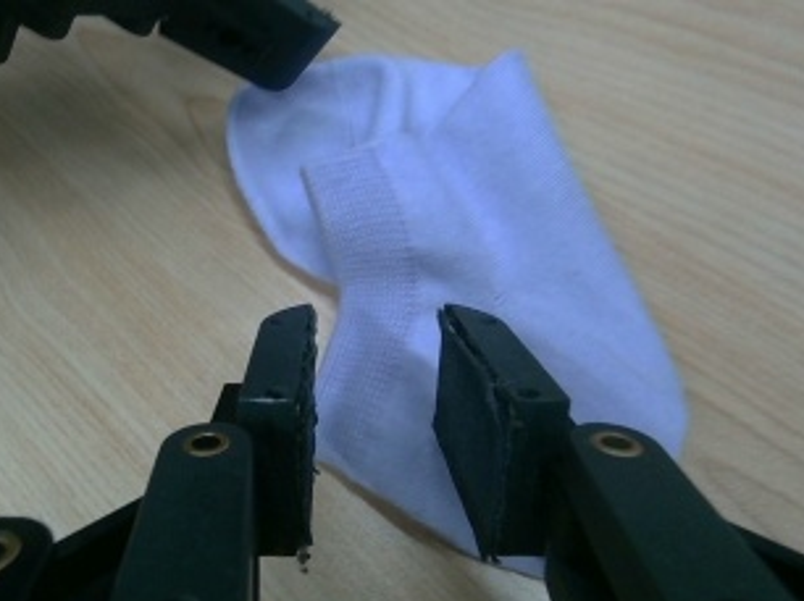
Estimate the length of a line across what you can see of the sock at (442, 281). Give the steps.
Physical span ≈ 6.1 cm
Endpoints: (331, 336), (592, 207)
Apparent span = √((592 − 331)² + (336 − 207)²) = 291 px
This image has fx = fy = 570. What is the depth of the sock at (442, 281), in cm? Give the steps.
Distance = focal length × physical span ÷ apparent span = 570 × 6.1 ÷ 291 = 11.9 cm
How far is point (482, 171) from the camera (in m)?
0.13
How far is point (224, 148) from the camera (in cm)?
16.4
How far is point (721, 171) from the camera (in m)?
0.15
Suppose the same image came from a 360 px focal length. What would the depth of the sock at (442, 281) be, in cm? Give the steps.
Distance = focal length × physical span ÷ apparent span = 360 × 6.1 ÷ 291 = 7.5 cm
